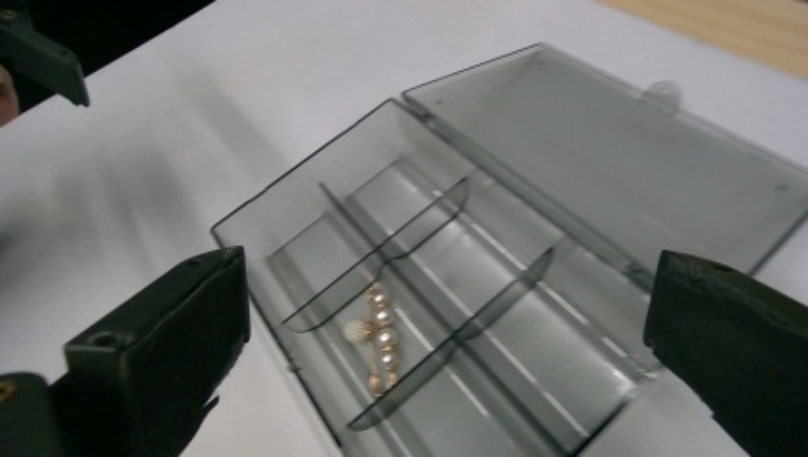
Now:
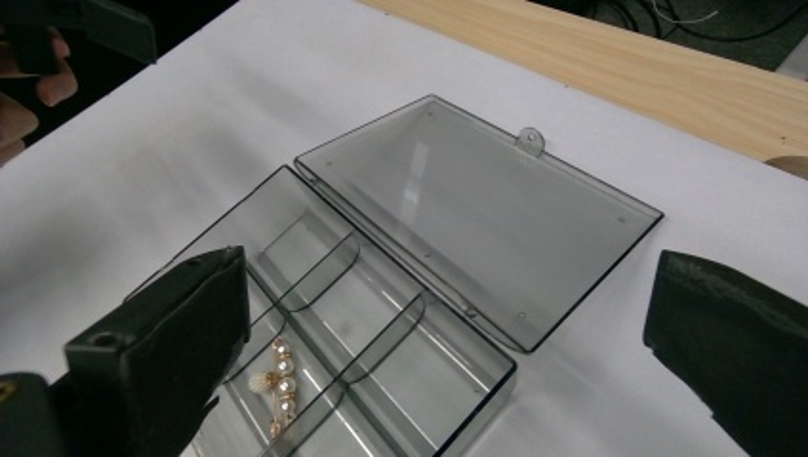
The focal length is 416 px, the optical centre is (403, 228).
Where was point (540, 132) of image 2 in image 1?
[674, 87]
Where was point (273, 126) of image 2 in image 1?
[358, 67]
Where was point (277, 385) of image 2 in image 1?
[375, 336]
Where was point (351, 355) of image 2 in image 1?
[462, 309]
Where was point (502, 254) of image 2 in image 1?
[634, 214]
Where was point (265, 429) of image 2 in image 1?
[364, 381]
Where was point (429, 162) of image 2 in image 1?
[542, 113]
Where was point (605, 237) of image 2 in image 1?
[761, 203]
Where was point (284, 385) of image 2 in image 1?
[386, 336]
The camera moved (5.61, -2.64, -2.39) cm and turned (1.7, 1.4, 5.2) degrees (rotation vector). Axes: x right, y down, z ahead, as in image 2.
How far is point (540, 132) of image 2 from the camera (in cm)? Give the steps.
Match in image 1: (674, 87)
Lens distortion: small
With the camera's turn undone = (674, 87) rotated by (-1.7, -1.4, -5.2) degrees = (644, 80)
Shift in x = 644 - 540 = 104 px
Pixels from centre = 644 - 403 = 241 px
Depth = (focal length * move right - pixels from centre * move ahead) / shift = (416 * 5.61 - 241 * (-2.39)) / 104 = (2333.76 - (-575.99)) / 104 = 2909.75 / 104 = 28.0 cm
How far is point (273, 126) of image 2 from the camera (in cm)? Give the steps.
Match in image 1: (358, 67)
Lens distortion: small
With the camera's turn undone = (358, 67) rotated by (-1.7, -1.4, -5.2) degrees = (334, 86)
Shift in x = 334 - 273 = 61 px
Pixels from centre = 334 - 403 = -69 px
Depth = (focal length * move right - pixels from centre * move ahead) / shift = (416 * 5.61 - (-69) * (-2.39)) / 61 = (2333.76 - 164.91) / 61 = 2168.85 / 61 = 35.6 cm
